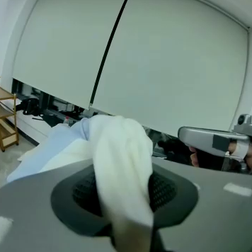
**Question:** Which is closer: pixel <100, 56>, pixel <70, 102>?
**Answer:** Pixel <100, 56>

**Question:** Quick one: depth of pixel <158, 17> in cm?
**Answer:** 79.6 centimeters

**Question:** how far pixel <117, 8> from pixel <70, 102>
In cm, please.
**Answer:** 129.8 centimeters

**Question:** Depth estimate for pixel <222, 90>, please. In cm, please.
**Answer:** 97.2 centimeters

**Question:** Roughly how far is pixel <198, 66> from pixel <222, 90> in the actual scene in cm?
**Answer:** 43.5 centimeters

